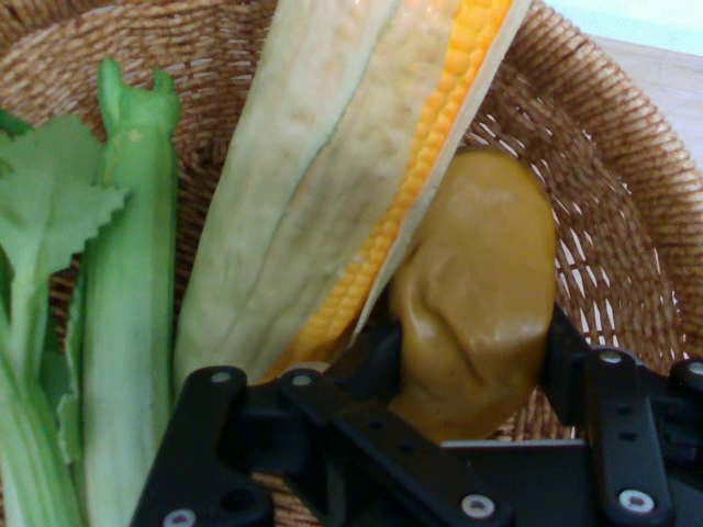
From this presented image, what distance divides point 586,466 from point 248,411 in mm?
66

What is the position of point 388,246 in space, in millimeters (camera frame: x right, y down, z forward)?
(9, -4, 158)

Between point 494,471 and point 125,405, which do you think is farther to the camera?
point 125,405

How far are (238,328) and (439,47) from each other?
7.9 cm

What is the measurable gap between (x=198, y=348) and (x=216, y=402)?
36 mm

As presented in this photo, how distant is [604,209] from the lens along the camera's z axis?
0.208 m

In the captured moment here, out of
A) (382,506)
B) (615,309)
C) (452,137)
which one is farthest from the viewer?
(615,309)

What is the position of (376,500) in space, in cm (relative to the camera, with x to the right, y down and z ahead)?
(0.4, 3.9, 10.9)

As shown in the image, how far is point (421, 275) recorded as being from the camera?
0.172 metres

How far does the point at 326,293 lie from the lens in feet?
0.521

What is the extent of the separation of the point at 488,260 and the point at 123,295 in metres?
0.092

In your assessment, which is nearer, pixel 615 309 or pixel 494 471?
pixel 494 471

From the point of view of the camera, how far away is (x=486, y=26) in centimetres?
13.7

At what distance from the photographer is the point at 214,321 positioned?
0.532 ft

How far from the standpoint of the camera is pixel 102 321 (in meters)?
0.163

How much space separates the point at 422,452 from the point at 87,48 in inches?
5.95

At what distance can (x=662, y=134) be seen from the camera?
0.188 metres

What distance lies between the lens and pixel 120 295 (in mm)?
164

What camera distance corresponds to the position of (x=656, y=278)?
20.1cm

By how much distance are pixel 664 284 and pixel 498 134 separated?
0.225ft

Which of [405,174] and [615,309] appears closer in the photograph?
[405,174]

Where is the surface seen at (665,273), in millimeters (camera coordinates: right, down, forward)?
(92, 3, 198)

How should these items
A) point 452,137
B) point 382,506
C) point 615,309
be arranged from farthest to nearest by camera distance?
point 615,309, point 452,137, point 382,506
